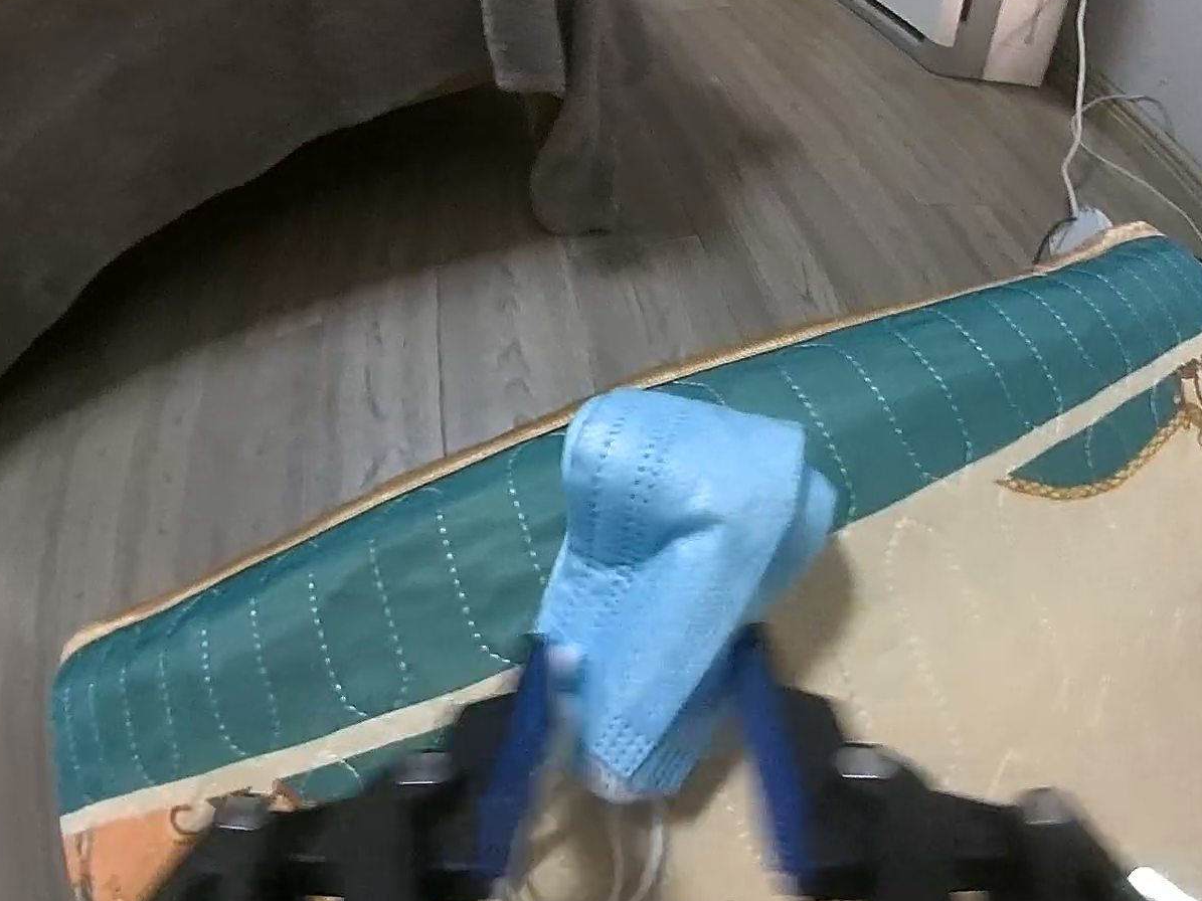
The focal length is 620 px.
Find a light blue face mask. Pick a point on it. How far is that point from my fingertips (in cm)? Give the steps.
Where the fingertips would meet: pixel (646, 658), depth ≈ 13.1 cm
Light blue face mask: pixel (699, 510), depth ≈ 10.7 cm
Ahead = object depth - fingertip depth = 10.7 - 13.1 = -2.4 cm
Right of the fingertips ≈ 0.9 cm
Down from the fingertips ≈ -3.2 cm
Distance = √(ahead² + right² + down²) = √((-2.4)² + 0.9² + (-3.2)²) = 4.1 cm
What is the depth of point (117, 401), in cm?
49.1
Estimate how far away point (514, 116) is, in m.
0.635
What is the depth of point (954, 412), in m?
0.149
